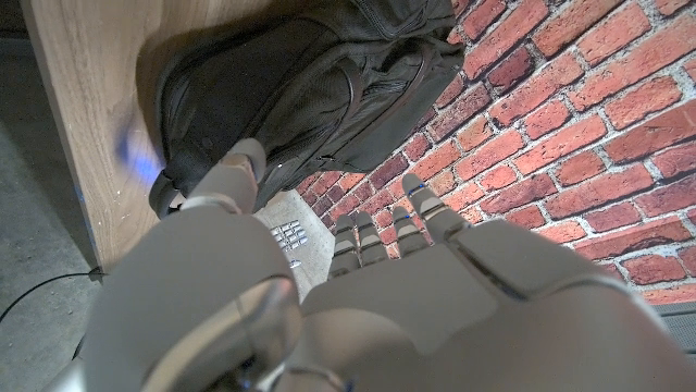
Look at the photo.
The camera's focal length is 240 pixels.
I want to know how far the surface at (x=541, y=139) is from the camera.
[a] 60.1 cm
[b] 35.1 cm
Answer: a
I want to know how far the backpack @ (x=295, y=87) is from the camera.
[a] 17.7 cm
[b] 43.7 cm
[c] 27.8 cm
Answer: a
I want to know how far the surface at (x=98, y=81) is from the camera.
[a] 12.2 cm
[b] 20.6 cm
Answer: b
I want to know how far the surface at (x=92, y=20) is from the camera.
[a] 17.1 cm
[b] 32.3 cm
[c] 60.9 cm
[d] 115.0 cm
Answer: a
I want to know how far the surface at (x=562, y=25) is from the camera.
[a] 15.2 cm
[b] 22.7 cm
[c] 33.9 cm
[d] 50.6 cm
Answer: d
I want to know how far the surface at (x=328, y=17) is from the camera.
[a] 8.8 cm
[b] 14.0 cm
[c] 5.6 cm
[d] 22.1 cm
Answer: d
